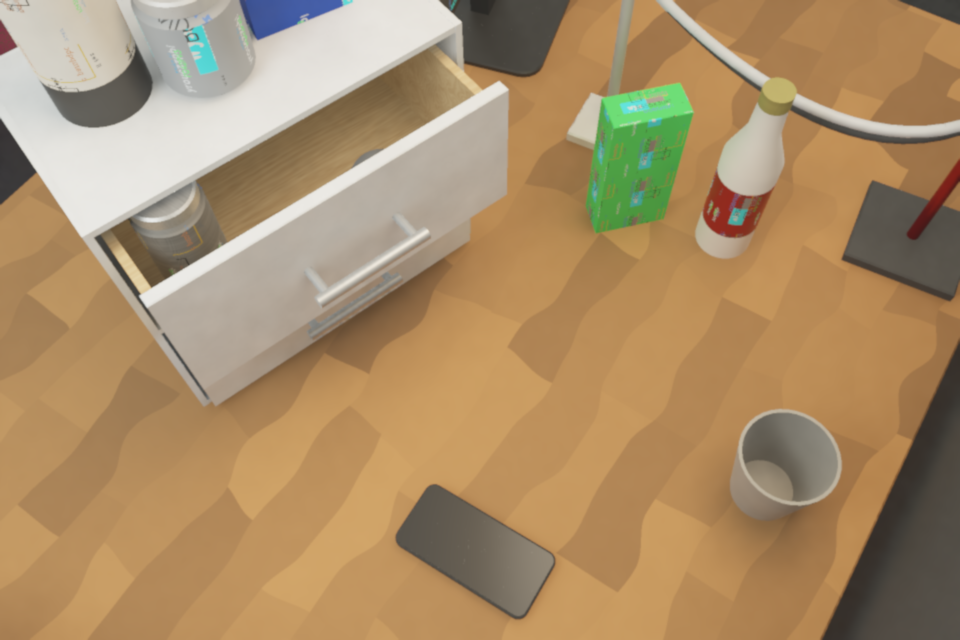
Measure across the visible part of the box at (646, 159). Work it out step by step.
Actual size ~ 8.9 cm
Edge pixels: (594, 152), (678, 164)
Apparent size = sqrt((678 - 594)**2 + (164 - 152)**2) = 85 px
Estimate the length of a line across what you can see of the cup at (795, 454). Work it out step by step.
Actual size ~ 9.8 cm
Edge pixels: (730, 483), (833, 438)
Apparent size = sqrt((833 - 730)**2 + (483 - 438)**2) = 112 px
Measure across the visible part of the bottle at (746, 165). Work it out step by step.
Actual size ~ 5.8 cm
Edge pixels: (721, 155), (777, 179)
Apparent size = sqrt((777 - 721)**2 + (179 - 155)**2) = 61 px
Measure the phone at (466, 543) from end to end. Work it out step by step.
Actual size ~ 14.1 cm
Edge pixels: (412, 509), (540, 590)
Apparent size = sqrt((540 - 412)**2 + (590 - 509)**2) = 151 px
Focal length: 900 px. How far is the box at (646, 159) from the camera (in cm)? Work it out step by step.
Depth = focal length * actual size / apparent size = 900 * 8.9 / 85 = 94.2 cm
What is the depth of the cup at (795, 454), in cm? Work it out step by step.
Depth = focal length * actual size / apparent size = 900 * 9.8 / 112 = 78.8 cm
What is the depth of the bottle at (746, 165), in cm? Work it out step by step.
Depth = focal length * actual size / apparent size = 900 * 5.8 / 61 = 85.6 cm
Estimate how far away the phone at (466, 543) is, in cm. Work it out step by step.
Depth = focal length * actual size / apparent size = 900 * 14.1 / 151 = 84.0 cm
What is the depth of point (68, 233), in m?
1.020
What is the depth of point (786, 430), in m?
0.826
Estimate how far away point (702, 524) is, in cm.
84.9
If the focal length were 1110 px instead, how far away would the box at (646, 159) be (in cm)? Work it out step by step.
Depth = focal length * actual size / apparent size = 1110 * 8.9 / 85 = 116.2 cm
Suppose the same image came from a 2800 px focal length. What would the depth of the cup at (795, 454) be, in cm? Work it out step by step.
Depth = focal length * actual size / apparent size = 2800 * 9.8 / 112 = 245.0 cm
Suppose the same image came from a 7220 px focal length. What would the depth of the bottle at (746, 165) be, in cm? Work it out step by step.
Depth = focal length * actual size / apparent size = 7220 * 5.8 / 61 = 686.5 cm
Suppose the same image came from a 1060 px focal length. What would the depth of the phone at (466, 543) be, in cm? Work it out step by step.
Depth = focal length * actual size / apparent size = 1060 * 14.1 / 151 = 99.0 cm
